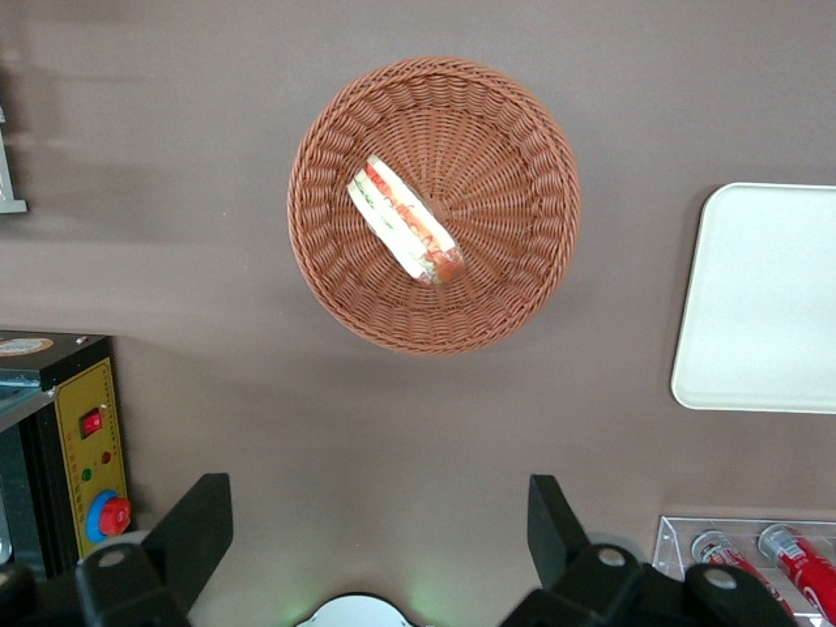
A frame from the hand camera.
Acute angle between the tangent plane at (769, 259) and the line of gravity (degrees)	90
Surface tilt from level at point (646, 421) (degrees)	0
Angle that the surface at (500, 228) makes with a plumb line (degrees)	89
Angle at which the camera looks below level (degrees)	75
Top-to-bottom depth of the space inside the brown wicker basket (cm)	4
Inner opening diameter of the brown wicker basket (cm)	27
